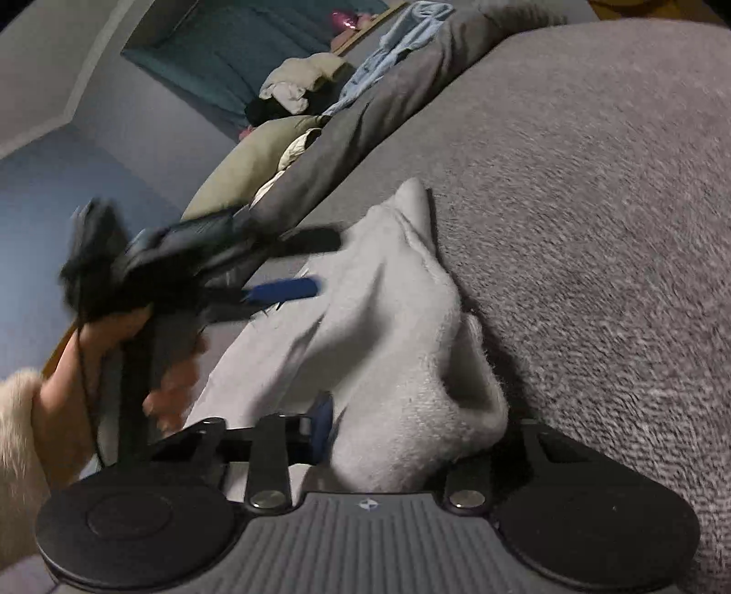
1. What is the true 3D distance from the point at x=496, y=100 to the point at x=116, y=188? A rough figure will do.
3.1 metres.
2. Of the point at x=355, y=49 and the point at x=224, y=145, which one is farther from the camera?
The point at x=224, y=145.
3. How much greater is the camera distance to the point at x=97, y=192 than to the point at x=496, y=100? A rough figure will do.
1.7 metres.
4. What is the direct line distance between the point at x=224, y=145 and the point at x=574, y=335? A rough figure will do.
2.9 metres.
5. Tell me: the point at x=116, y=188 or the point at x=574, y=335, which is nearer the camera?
The point at x=574, y=335.
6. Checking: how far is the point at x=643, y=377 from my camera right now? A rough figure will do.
0.1 metres.
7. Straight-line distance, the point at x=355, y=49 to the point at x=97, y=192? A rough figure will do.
2.3 metres.
